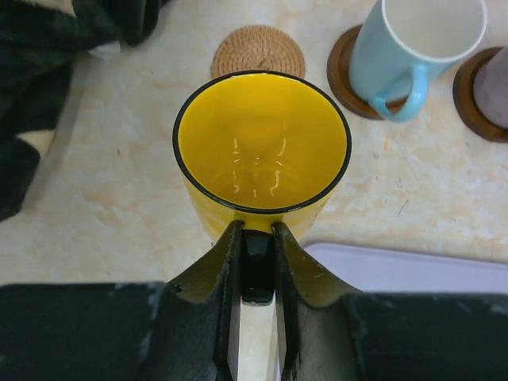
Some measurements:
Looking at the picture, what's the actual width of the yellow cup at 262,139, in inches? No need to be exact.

Roughly 3 in

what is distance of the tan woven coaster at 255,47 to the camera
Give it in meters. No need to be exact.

Roughly 0.33 m

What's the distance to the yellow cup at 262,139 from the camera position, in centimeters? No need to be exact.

Roughly 20 cm

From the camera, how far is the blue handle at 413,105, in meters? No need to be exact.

Roughly 0.23 m

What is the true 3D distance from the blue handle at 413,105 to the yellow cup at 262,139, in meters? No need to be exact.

Roughly 0.12 m

